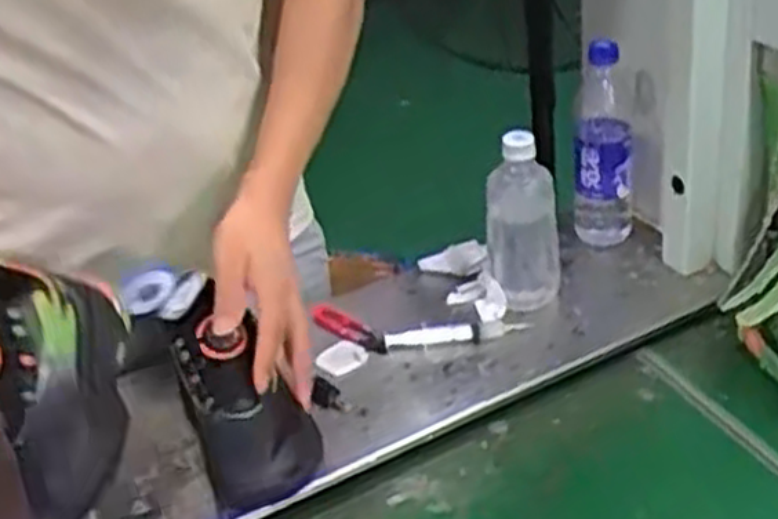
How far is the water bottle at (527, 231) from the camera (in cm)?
97.8
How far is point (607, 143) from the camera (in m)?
1.052
